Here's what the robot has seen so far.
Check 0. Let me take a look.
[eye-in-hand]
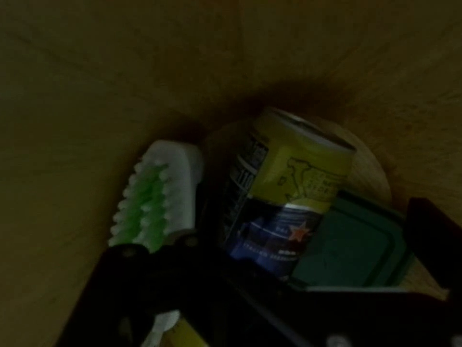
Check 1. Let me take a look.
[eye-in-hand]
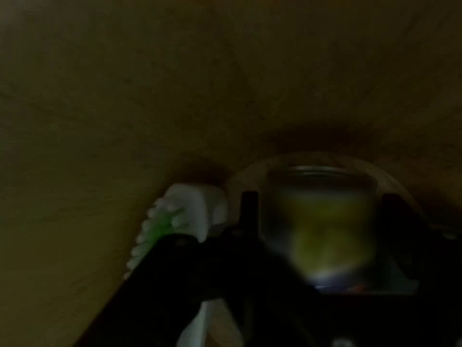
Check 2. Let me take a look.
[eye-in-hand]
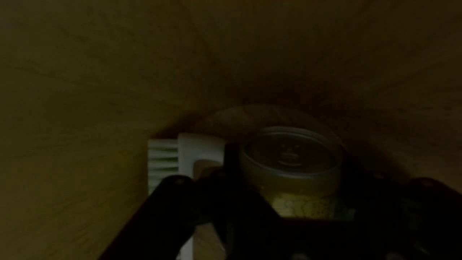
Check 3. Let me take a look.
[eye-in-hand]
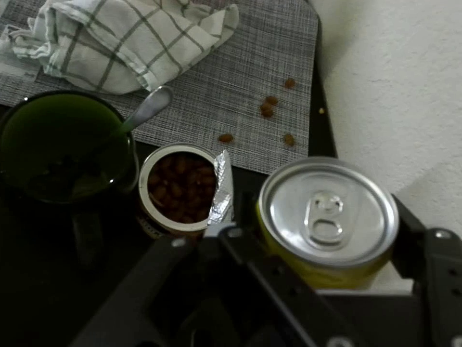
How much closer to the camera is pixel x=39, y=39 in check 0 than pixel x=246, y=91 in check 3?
38.9cm
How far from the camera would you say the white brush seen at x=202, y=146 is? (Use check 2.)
15.2cm
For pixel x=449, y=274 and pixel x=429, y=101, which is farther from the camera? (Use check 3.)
pixel x=429, y=101
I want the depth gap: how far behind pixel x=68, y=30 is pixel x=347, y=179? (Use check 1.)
7.2cm
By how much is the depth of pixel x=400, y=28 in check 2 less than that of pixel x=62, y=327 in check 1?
8.8cm
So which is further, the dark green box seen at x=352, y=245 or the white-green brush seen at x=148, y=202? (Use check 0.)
the dark green box
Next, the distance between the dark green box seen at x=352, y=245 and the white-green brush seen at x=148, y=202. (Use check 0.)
13.9cm
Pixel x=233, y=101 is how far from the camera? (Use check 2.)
16.8cm
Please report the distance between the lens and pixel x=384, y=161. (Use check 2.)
16.8cm
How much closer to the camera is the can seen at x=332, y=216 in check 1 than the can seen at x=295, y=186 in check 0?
3.0cm
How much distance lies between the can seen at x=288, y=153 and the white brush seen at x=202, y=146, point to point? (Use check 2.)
4.9cm
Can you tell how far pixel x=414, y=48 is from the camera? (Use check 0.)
12.2cm
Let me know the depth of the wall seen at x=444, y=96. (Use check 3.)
32.6cm
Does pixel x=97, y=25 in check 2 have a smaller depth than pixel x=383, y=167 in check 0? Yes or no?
yes
